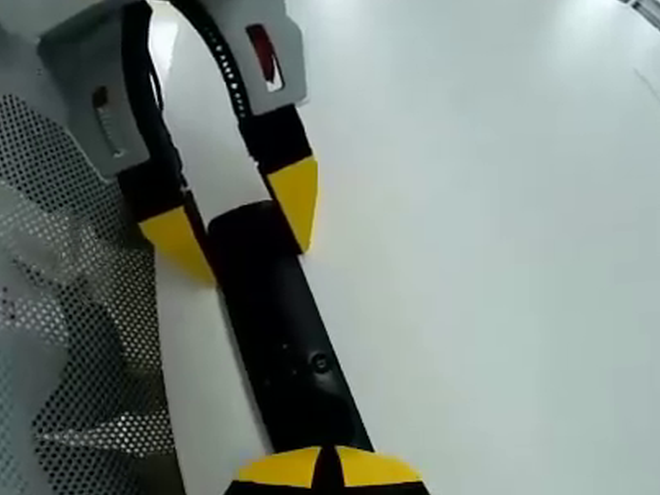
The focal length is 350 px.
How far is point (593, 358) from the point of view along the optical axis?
0.461ft

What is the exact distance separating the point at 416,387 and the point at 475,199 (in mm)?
110

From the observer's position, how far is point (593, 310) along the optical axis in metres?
0.153

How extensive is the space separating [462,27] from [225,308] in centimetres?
34.3

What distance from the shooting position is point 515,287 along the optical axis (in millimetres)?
161

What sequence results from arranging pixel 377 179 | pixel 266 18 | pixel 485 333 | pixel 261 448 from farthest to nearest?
1. pixel 377 179
2. pixel 485 333
3. pixel 261 448
4. pixel 266 18

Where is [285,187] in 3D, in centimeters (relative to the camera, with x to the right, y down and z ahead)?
(-1.8, -2.5, 13.9)

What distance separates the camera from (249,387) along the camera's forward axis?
141 millimetres

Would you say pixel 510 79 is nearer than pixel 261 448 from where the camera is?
No

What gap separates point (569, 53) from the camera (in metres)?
0.281

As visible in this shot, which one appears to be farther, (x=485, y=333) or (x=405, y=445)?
(x=485, y=333)

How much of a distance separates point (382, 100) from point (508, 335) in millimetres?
169

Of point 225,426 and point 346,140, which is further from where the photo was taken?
point 346,140

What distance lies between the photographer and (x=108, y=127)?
104 millimetres

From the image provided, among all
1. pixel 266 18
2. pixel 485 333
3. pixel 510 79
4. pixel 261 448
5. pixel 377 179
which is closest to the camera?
pixel 266 18

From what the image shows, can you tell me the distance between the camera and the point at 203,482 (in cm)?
12.1

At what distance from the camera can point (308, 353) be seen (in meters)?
0.136

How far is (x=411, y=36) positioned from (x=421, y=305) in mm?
250

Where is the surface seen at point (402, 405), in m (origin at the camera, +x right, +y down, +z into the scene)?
(0.032, 0.068, 0.138)

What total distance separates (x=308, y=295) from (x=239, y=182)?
0.272ft

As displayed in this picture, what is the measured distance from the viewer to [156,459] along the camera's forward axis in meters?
0.129

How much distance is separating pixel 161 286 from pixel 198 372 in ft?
0.164

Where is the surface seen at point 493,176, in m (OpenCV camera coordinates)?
(0.100, -0.046, 0.193)
